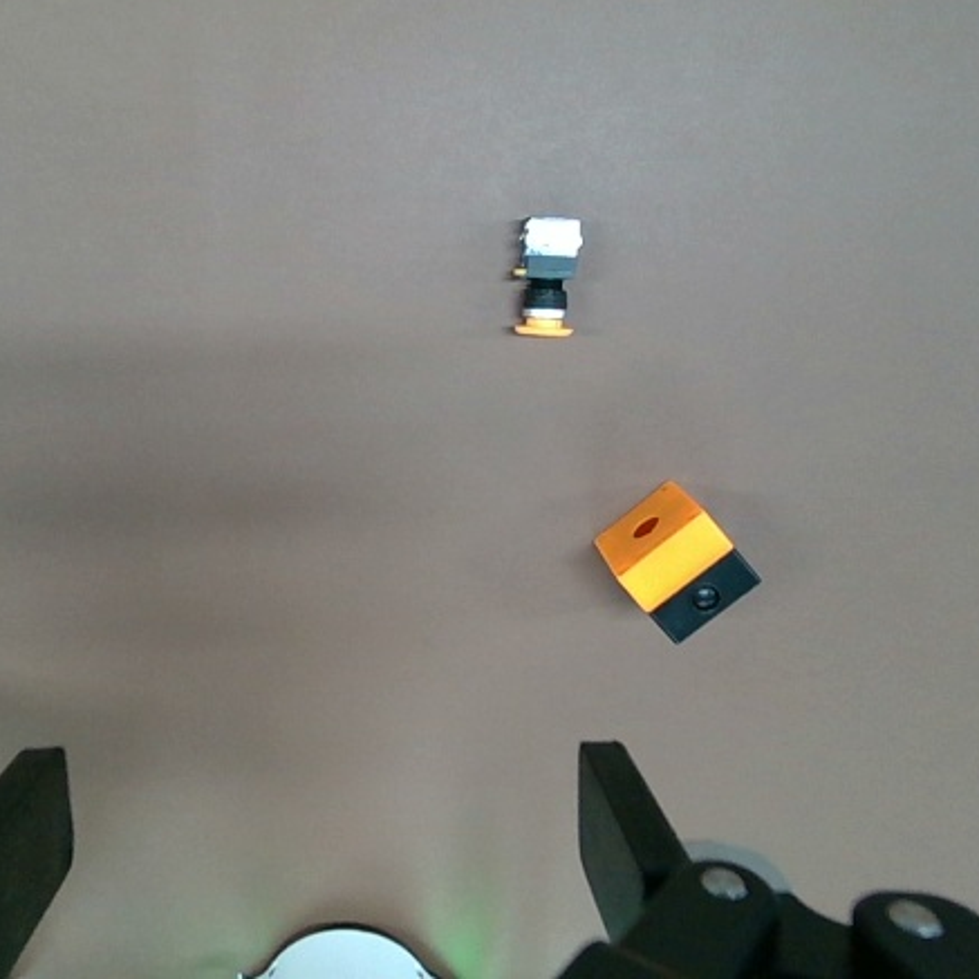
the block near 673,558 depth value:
22.1 in
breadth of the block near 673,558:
2.8 in
